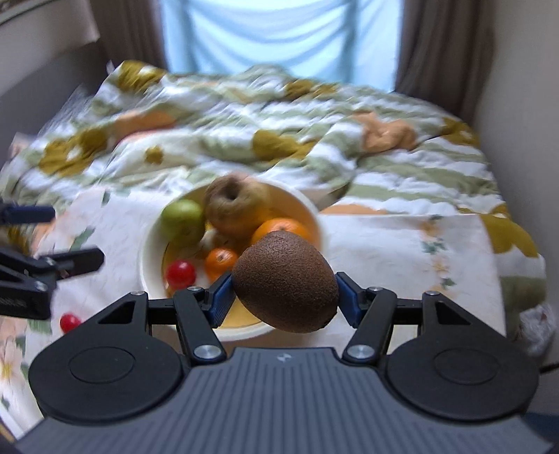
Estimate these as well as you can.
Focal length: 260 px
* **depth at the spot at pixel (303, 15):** 40.8 inches
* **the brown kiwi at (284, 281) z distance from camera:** 4.3 inches
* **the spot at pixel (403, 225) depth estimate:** 12.3 inches
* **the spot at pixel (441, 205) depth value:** 19.9 inches
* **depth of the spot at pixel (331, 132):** 27.1 inches
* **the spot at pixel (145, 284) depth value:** 8.7 inches
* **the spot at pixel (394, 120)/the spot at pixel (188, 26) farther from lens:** the spot at pixel (188, 26)
